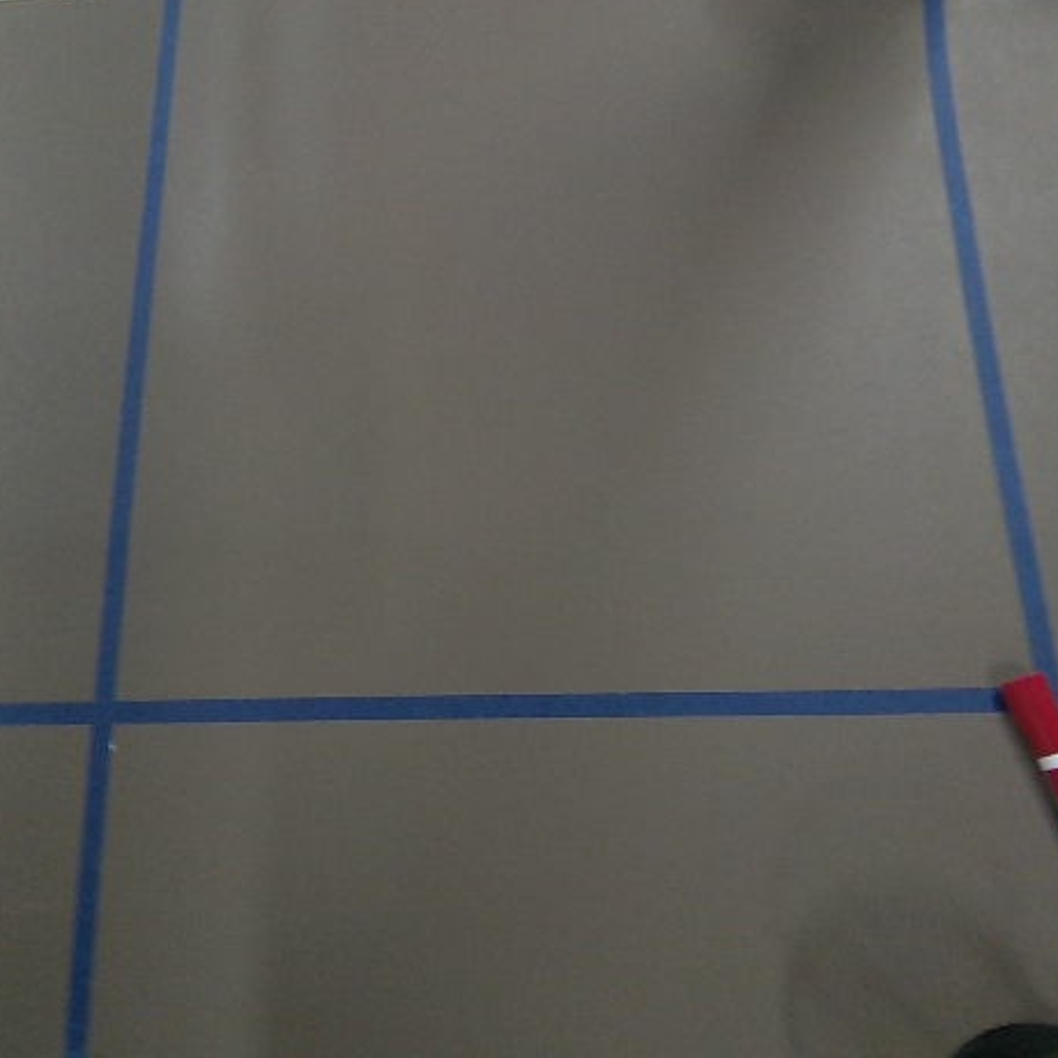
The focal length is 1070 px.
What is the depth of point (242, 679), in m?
0.473
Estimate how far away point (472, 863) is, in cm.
43.9
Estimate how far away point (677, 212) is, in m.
0.515
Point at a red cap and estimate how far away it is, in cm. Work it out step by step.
Pixel: (1033, 702)
Edge pixels: (1021, 679), (1054, 752)
Span in the image = sqrt((1054 - 1021)^2 + (752 - 679)^2) = 80 px
True span ≈ 3.0 cm
Distance = focal length * true span / span in the image = 1070 * 3.0 / 80 = 40.1 cm
